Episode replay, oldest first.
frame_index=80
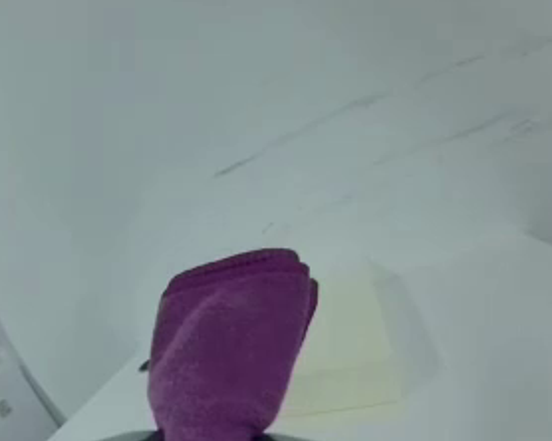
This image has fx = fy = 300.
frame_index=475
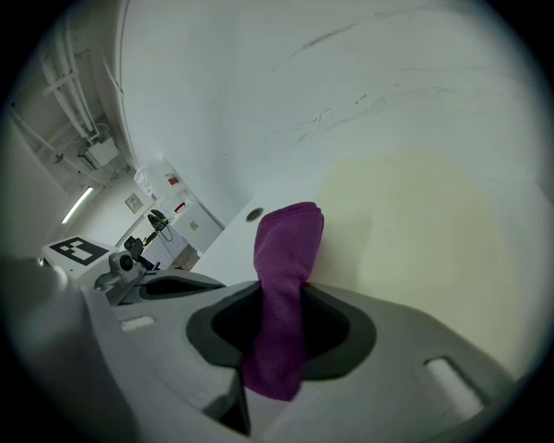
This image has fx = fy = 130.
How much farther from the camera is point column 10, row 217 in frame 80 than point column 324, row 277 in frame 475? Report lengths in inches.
22.1 inches
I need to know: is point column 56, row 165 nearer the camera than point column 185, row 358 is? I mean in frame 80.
No
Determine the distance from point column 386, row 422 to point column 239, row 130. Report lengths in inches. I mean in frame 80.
Approx. 20.6 inches
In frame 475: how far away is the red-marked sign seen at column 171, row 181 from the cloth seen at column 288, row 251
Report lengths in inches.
Approx. 48.2 inches
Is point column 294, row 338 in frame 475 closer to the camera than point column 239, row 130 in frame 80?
Yes
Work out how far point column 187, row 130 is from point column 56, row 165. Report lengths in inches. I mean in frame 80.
Approx. 15.5 inches
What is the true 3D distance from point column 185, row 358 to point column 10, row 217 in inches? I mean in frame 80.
Approx. 40.0 inches
